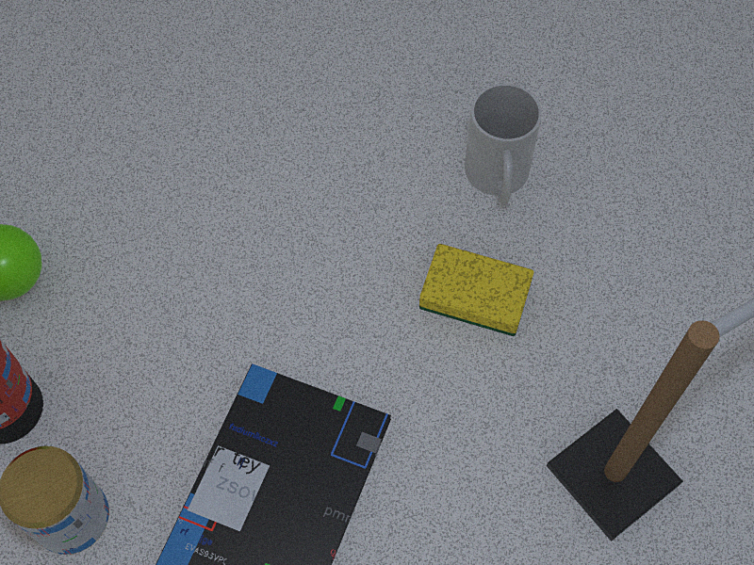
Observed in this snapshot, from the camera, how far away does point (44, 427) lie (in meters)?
1.09

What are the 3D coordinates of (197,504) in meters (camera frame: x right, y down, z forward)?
(-0.172, 0.212, 1.047)

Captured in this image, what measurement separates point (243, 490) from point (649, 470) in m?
0.39

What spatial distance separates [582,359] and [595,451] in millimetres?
104

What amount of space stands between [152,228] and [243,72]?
0.745 ft

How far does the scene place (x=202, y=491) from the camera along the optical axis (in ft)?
3.45

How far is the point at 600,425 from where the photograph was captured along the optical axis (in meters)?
1.07

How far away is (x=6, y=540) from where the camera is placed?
3.426ft

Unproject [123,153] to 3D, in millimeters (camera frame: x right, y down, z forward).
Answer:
(-287, -147, 1239)

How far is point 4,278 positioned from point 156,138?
24.9cm

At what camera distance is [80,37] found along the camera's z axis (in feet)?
4.31

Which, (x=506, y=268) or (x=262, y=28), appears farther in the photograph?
(x=262, y=28)

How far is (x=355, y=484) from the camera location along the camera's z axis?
3.458 feet

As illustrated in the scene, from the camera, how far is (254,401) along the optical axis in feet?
3.58

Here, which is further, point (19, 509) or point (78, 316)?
point (78, 316)

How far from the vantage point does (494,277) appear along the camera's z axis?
3.717 ft

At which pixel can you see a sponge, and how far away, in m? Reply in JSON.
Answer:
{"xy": [476, 289], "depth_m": 1.127}

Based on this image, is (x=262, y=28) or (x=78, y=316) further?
(x=262, y=28)

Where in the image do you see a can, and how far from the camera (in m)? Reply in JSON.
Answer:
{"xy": [54, 500], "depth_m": 0.949}
